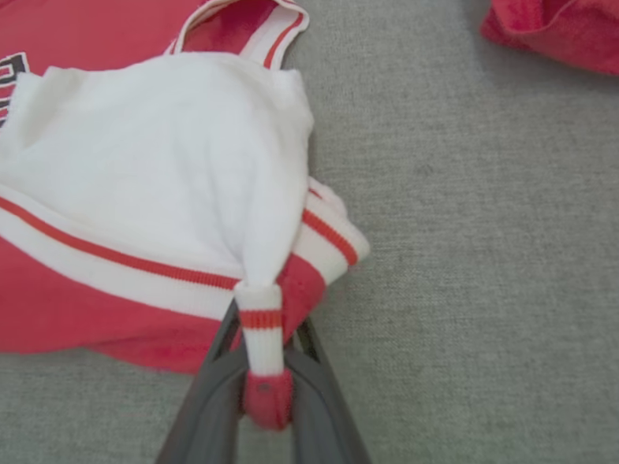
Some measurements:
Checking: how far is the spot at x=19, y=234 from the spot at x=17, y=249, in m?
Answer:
about 0.006 metres
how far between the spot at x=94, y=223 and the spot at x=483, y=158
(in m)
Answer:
about 0.142 metres
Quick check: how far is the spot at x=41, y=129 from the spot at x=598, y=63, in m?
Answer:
about 0.218 metres
